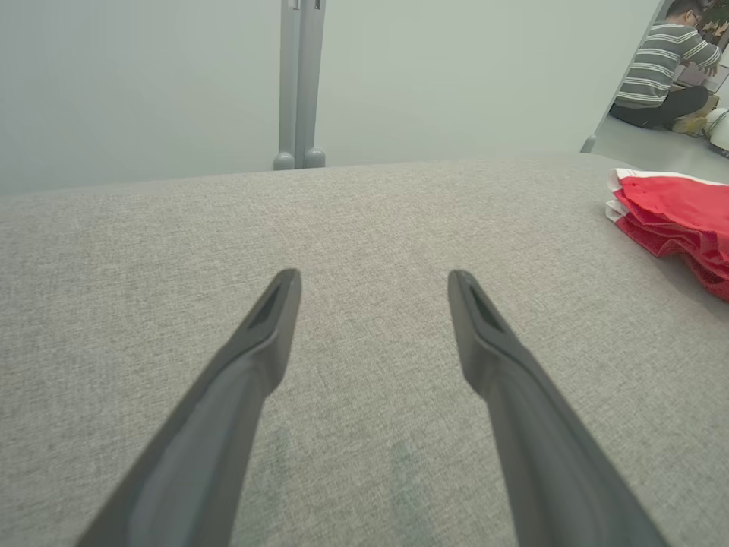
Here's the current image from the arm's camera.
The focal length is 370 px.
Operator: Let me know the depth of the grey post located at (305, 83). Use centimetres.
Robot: 59.6 cm
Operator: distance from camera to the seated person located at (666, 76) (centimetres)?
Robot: 208.8 cm
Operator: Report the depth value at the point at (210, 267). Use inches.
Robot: 7.8 in
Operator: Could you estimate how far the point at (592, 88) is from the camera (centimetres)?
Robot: 92.3 cm
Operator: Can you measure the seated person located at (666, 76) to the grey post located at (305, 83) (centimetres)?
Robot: 256.0 cm
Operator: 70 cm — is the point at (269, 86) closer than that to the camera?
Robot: yep
